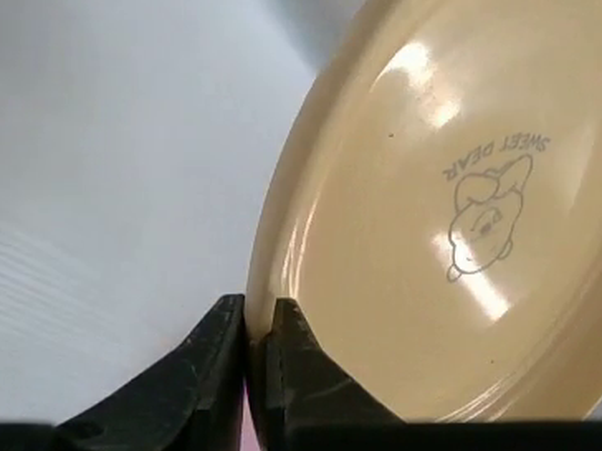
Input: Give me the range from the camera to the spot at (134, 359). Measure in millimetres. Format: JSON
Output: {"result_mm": 369}
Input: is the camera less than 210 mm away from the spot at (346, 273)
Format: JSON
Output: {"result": true}
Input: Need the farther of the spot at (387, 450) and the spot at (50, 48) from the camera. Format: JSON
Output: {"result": "spot at (50, 48)"}
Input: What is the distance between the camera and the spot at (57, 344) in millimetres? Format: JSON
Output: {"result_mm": 324}
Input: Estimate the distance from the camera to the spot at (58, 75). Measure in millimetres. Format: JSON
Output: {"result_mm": 311}
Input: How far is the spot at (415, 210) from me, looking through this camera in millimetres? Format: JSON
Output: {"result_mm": 163}
